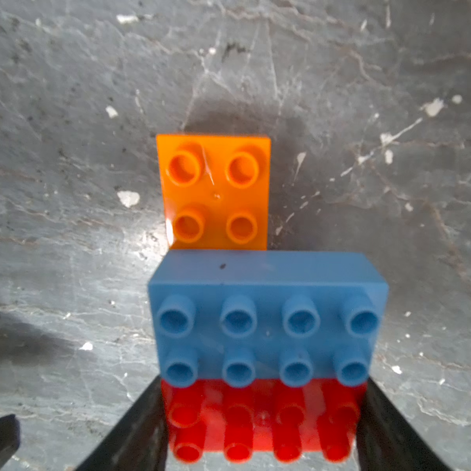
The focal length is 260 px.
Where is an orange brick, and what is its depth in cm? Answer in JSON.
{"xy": [214, 169], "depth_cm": 7.3}
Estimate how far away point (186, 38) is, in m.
0.08
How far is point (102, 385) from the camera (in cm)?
12.2
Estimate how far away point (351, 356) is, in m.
0.07
